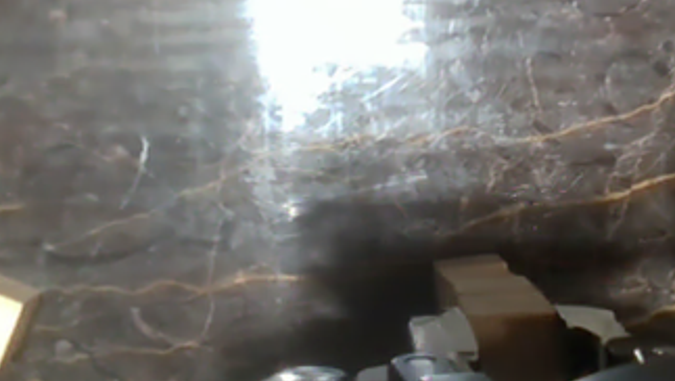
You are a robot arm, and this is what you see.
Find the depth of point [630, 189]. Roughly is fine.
286 millimeters.
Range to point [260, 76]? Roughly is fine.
283 millimeters.
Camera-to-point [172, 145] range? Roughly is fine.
285 millimeters.
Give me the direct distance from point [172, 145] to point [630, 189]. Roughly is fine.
139 millimeters.
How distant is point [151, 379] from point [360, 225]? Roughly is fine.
78 millimeters.
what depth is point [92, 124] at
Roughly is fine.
284 millimeters.
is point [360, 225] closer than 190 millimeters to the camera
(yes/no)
No.
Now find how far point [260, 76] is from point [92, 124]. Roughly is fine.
52 millimeters.
